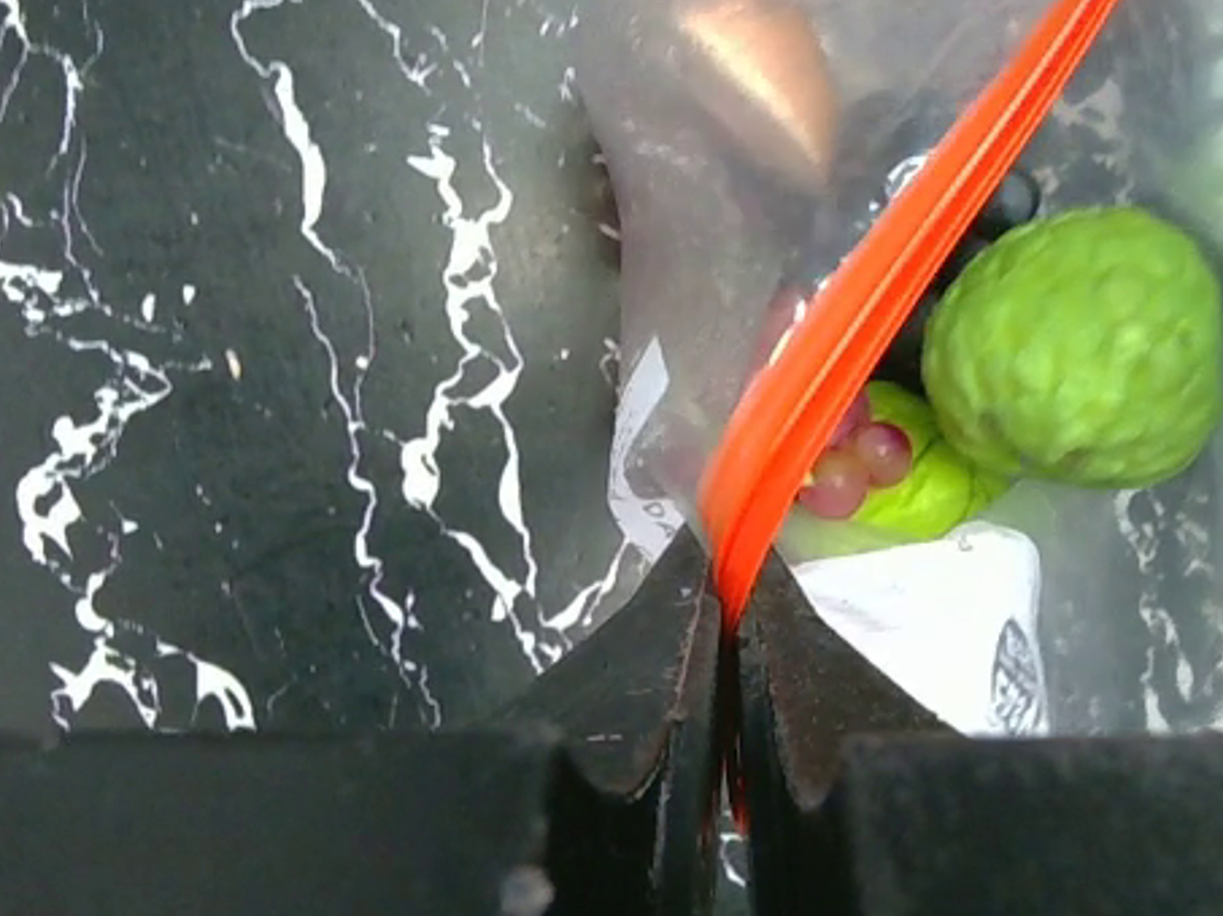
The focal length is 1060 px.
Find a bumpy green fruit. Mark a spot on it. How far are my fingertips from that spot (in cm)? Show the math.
Where the fingertips would meet: pixel (729, 545), depth ≈ 14.9 cm
Bumpy green fruit: pixel (1075, 341), depth ≈ 23.8 cm
Ahead = object depth - fingertip depth = 23.8 - 14.9 = 8.9 cm
Right of the fingertips ≈ 7.7 cm
Down from the fingertips ≈ -3.4 cm
Distance = √(ahead² + right² + down²) = √(8.9² + 7.7² + (-3.4)²) = 12.2 cm
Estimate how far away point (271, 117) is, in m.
0.316
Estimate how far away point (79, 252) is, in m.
0.306
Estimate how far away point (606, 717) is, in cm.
8.1
